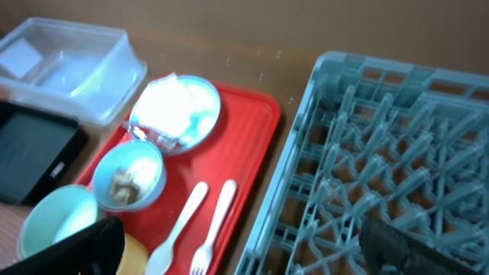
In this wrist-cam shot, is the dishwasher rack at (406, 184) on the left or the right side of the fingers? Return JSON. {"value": "right"}
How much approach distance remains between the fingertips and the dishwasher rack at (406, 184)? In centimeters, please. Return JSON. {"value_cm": 20.7}
